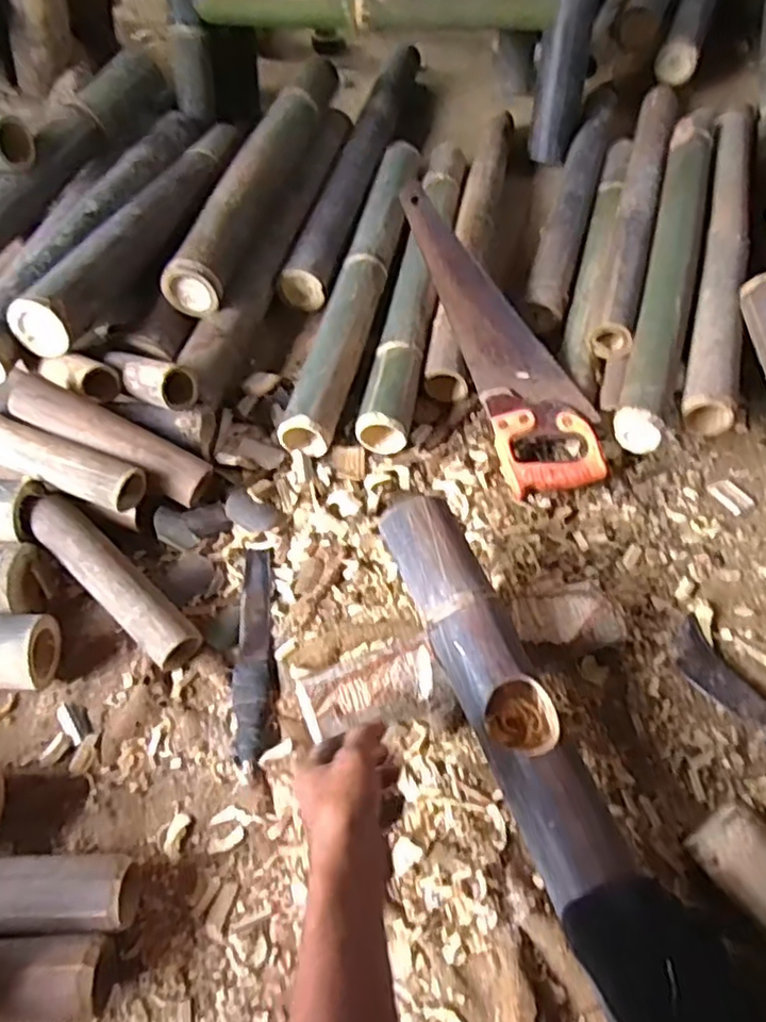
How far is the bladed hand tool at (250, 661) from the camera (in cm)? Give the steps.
Opposite edges: (268, 549), (243, 771)
True size across the line of sight: about 23.5 cm
Size in the image = sqrt((268 - 243)^2 + (771 - 549)^2) = 223 px
Focal length: about 710 px
Distance = focal length * true size / size in the image = 710 * 23.5 / 223 = 74.8 cm
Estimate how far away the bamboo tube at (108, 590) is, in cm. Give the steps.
Opposite edges: (36, 500), (189, 660)
True size across the line of sight: about 23.8 cm
Size in the image = sqrt((189 - 36)^2 + (660 - 500)^2) = 221 px
Distance = focal length * true size / size in the image = 710 * 23.8 / 221 = 76.5 cm
